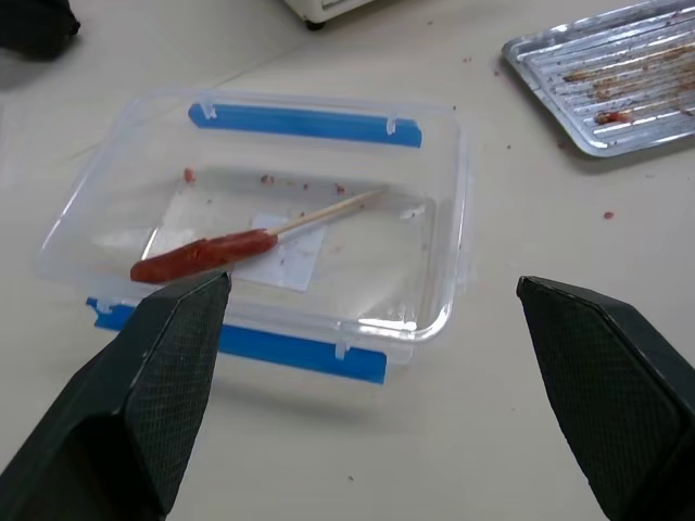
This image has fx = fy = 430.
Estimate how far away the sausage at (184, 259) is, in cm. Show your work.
True span ≈ 9.1 cm
Edge pixels: (131, 275), (272, 235)
Span in pixels = √((272 - 131)² + (275 - 235)²) = 147 px
Depth = focal length · true span / span in pixels = 430 · 9.1 / 147 = 26.6 cm
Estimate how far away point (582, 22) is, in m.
0.361
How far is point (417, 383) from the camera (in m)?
0.221
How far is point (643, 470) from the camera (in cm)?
6.1
